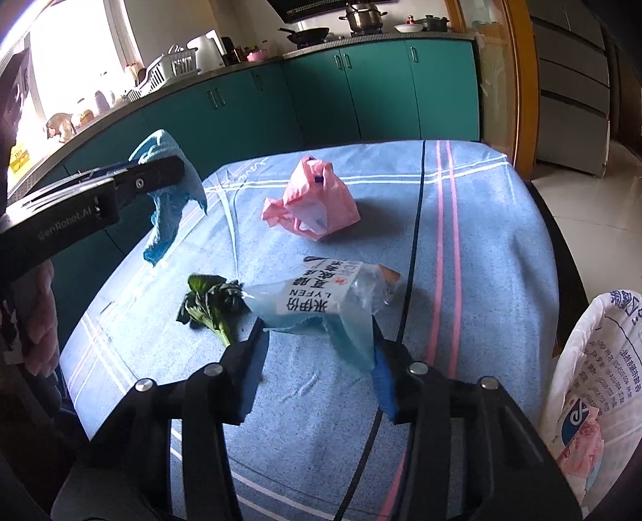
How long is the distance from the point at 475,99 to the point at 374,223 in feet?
5.211

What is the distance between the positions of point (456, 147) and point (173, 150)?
1.015 ft

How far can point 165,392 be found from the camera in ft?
0.214

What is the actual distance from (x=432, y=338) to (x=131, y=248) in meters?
0.873

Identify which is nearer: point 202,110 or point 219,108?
point 202,110

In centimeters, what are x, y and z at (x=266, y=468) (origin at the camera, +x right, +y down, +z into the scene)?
(-2.8, 11.3, 9.6)

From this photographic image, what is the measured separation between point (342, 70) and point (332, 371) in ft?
5.513

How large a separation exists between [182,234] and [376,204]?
0.261 metres

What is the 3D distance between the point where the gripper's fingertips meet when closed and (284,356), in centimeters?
3.8

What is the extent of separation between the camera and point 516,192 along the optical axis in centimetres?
16.7

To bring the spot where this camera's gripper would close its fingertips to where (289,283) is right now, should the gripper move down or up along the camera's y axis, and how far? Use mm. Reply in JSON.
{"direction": "up", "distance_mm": 26}

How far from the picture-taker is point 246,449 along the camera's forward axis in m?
0.107

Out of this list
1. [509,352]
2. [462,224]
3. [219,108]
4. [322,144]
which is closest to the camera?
[509,352]

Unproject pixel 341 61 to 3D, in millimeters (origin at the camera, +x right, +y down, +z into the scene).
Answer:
(149, -1254, 1172)

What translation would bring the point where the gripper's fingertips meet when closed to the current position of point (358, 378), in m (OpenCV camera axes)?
(0.022, 0.030, -0.003)

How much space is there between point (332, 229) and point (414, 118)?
156.0cm

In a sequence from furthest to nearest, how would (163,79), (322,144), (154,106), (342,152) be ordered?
(322,144)
(163,79)
(154,106)
(342,152)

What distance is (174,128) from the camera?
731 mm

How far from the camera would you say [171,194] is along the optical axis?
5.24 inches

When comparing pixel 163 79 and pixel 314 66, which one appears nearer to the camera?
pixel 163 79

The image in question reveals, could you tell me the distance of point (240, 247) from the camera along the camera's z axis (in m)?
0.246

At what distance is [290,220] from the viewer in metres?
0.197

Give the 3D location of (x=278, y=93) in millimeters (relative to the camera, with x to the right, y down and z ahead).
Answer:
(-252, -1070, 1311)

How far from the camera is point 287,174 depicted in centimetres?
34.6

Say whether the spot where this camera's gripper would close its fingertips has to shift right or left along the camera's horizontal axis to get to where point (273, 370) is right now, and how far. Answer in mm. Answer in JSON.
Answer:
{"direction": "left", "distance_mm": 29}

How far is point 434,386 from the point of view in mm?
65

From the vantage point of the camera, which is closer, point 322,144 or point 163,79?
point 163,79
